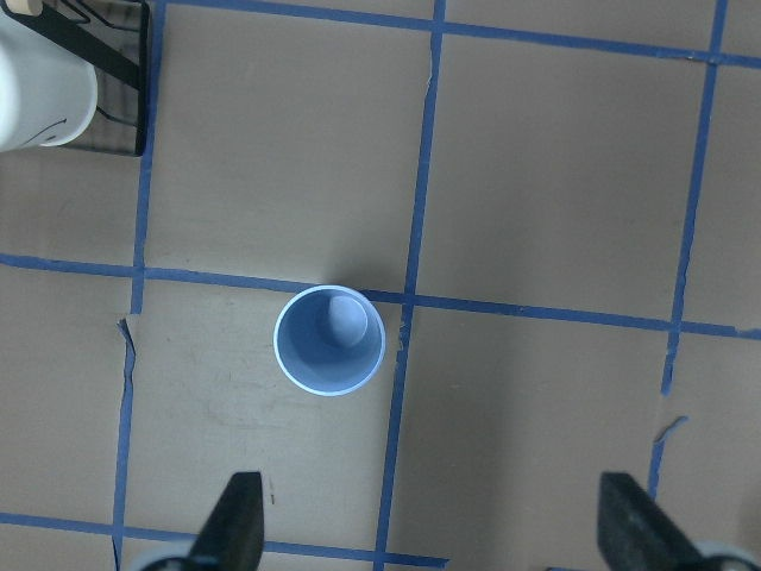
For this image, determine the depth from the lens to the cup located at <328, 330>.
49.0 cm, roughly.
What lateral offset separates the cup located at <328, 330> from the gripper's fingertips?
Should be 6.4 cm left.
